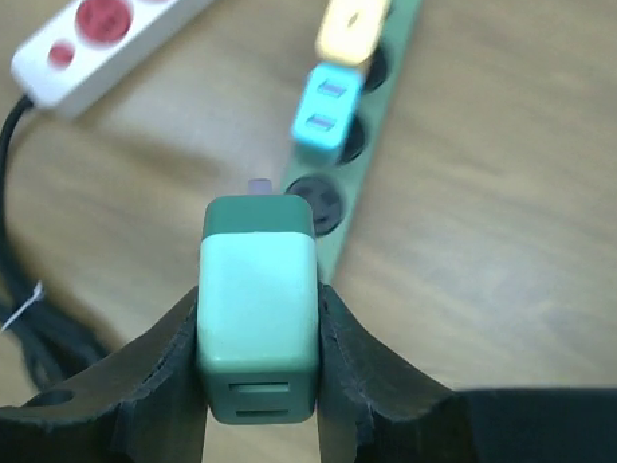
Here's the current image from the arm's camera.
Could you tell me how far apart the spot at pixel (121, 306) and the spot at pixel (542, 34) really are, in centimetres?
approx. 32.7 cm

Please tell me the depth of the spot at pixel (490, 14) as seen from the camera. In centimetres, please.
approx. 35.0 cm

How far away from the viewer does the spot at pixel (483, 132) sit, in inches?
approx. 13.5 in

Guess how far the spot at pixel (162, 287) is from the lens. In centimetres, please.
approx. 34.2 cm

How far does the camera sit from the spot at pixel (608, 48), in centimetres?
approx. 34.5 cm

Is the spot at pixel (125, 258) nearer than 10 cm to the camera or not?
no

